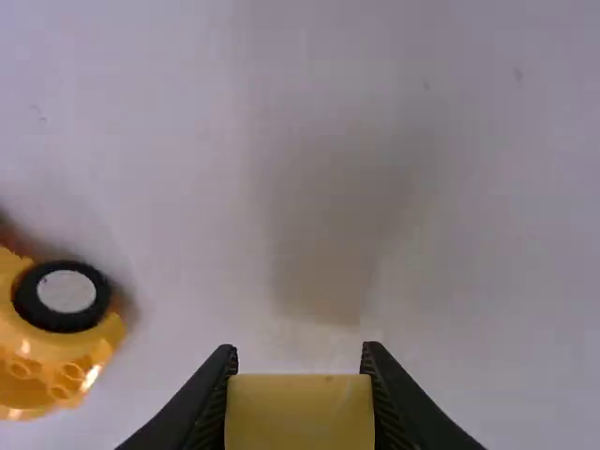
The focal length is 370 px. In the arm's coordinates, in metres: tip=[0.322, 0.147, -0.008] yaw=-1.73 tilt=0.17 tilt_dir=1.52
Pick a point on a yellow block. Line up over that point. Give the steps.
Yellow block: pixel (300, 412)
Going straight down, the gripper lands at: (303, 364)
Offset right in the picture ≈ 0.002 m
Offset up in the picture ≈ 0.006 m, after correcting for the viewing angle (in raw pixels, the point is below the landing spot)
Picture right, in the arm's axes = (cos(yaw), sin(yaw)) = (cos(-1.73), sin(-1.73)) = (-0.159, -0.987)
Picture up, in the arm's axes = (-sin(yaw), cos(yaw)) = (0.987, -0.159)
Move = offset right · picture right + offset up · picture up = 0.002 · (-0.159, -0.987) + 0.006 · (0.987, -0.159) = (0.006, -0.003) m
Target = tip + move = (0.322, 0.147) + (0.006, -0.003) = (0.328, 0.144) m
Length of the move = √(0.006² + (-0.003)²) = 0.007 m
Lined up before moving (within 0.02 m)? 0.007 < 0.02, so yes
